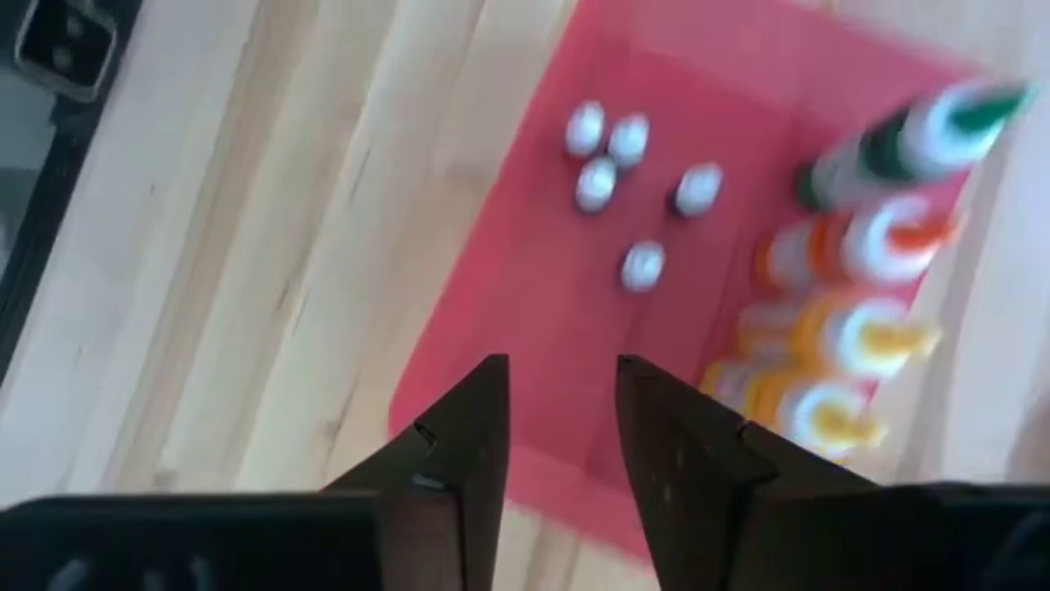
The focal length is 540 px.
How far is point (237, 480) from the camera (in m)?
0.289
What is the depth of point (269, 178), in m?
0.297
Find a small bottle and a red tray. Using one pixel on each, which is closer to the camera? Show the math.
Small bottle: pixel (935, 138), depth ≈ 19.9 cm
Red tray: pixel (757, 81), depth ≈ 29.8 cm
Comparison: 19.9 < 29.8
Closer: small bottle
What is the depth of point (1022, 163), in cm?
29.5
